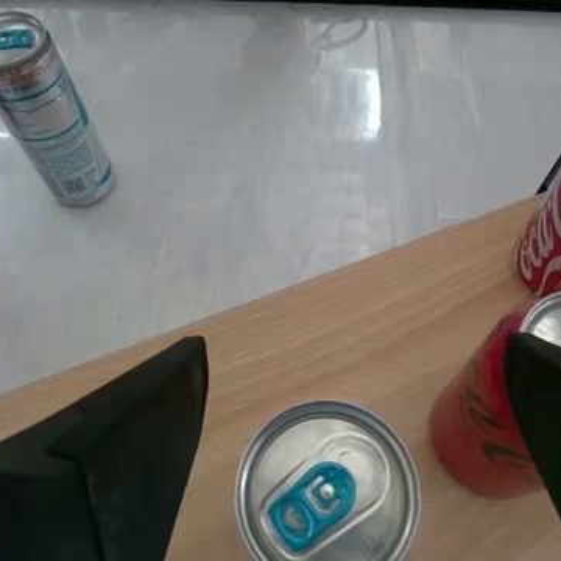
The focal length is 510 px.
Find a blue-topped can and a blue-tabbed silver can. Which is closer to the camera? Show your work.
Blue-topped can: at (329, 490), depth: about 14.1 cm
Blue-tabbed silver can: at (10, 55), depth: about 30.0 cm
Depths: 14.1 < 30.0
Closer: blue-topped can
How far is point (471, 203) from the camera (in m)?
0.41
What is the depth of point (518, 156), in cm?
44.0
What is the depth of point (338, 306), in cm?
31.2
